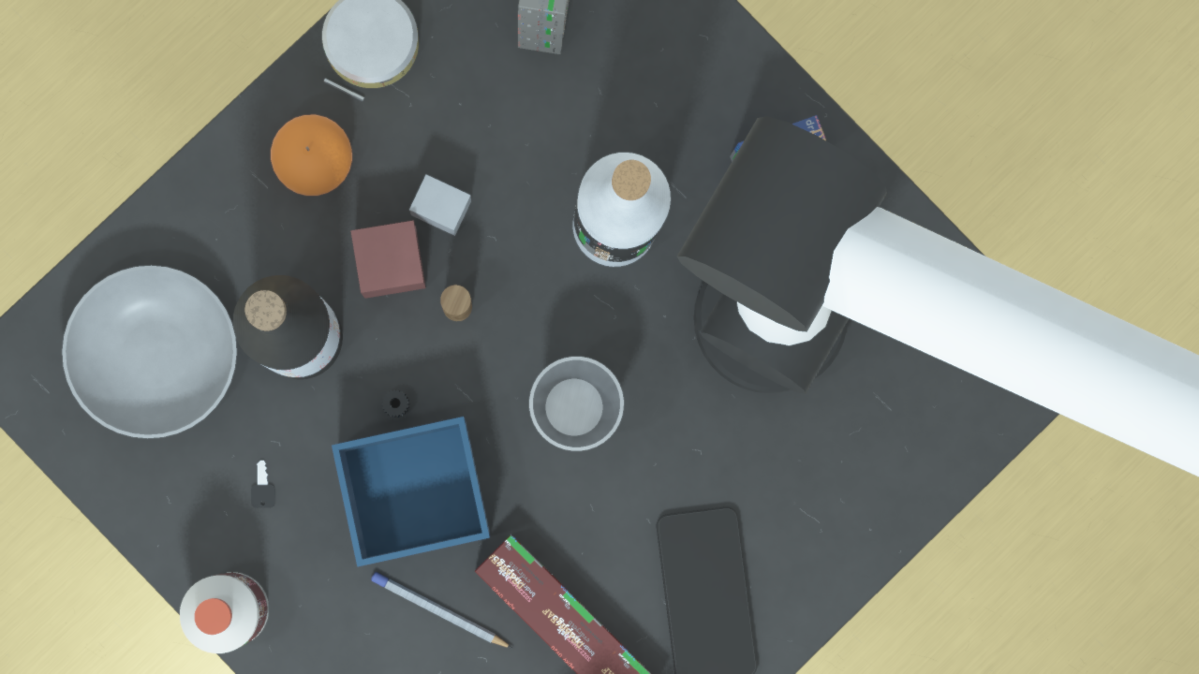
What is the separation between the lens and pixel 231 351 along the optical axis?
2.042 m

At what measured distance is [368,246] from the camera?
203.2 centimetres

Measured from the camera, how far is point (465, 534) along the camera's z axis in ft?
6.789

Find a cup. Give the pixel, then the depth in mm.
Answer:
(576,403), 2080 mm

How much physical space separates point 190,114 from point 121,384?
982mm

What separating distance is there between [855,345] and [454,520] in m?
0.394

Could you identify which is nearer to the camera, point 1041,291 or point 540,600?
point 1041,291

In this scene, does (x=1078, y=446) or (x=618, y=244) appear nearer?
(x=618, y=244)

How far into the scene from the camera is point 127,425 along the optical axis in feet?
6.695

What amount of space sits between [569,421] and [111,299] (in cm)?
42.0

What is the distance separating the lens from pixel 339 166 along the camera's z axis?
203.8 cm

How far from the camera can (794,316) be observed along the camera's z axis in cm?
156.5

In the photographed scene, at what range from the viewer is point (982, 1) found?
3.035m

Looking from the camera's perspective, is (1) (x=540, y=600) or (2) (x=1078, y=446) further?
(2) (x=1078, y=446)

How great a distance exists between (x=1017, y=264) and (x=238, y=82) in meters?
1.036

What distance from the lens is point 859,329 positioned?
2.099 meters

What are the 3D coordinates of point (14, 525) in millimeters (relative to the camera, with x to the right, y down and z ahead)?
(-742, 239, 2940)

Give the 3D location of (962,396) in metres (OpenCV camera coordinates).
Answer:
(0.328, 0.054, 2.098)
